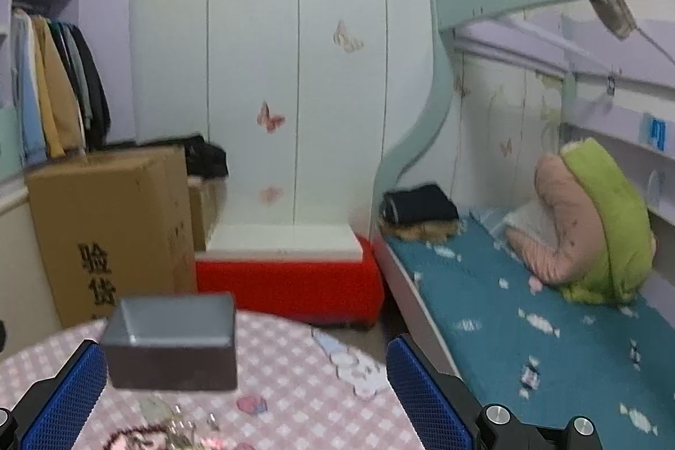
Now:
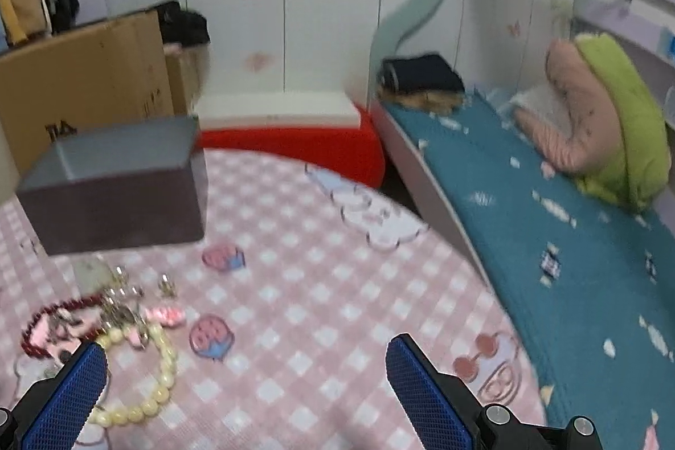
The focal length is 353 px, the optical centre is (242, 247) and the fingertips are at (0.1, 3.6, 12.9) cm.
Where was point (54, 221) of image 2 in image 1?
[123, 367]
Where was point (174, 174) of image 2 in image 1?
[221, 350]
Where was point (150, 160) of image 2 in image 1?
[202, 336]
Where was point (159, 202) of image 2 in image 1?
[207, 365]
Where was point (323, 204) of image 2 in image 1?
[324, 364]
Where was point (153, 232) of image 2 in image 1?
[199, 382]
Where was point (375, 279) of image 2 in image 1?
[357, 420]
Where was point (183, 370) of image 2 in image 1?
out of view
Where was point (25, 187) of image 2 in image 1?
[103, 342]
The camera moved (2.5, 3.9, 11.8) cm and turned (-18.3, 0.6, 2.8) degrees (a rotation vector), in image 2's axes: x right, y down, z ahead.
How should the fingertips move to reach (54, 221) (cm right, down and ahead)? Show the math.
Same point in image 1: (123, 367)
Lens distortion: too large to triangulate
Estimated depth ≈ 25.3 cm
Right of the camera ≈ -15.0 cm
Down from the camera ≈ -2.1 cm
Offset = (right, down, depth) - fingertips = (-15.0, -2.1, 25.3) - (0.1, 3.6, 12.9) = (-15.1, -5.7, 12.4) cm
Between the fingers? no
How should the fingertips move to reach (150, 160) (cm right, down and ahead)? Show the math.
Same point in image 1: (202, 336)
Lens distortion: too large to triangulate
Estimated depth ≈ 32.2 cm
Right of the camera ≈ -8.8 cm
Down from the camera ≈ -8.2 cm
Offset = (right, down, depth) - fingertips = (-8.8, -8.2, 32.2) - (0.1, 3.6, 12.9) = (-8.9, -11.8, 19.3) cm
Between the fingers? no
